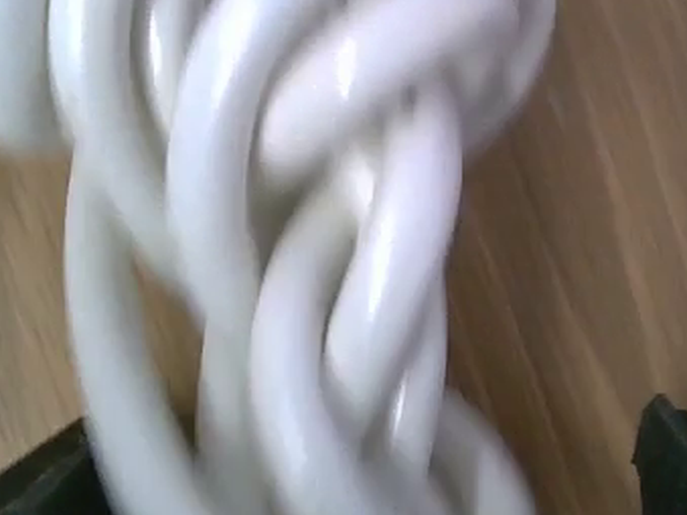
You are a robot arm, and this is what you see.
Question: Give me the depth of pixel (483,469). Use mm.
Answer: 92 millimetres

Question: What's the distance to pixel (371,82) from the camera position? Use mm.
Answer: 75 millimetres

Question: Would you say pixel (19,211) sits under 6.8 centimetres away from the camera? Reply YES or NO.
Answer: NO

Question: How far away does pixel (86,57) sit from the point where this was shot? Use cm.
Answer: 7.4 centimetres

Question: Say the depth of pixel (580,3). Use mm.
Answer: 110 millimetres

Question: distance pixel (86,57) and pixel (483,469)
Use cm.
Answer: 6.2 centimetres

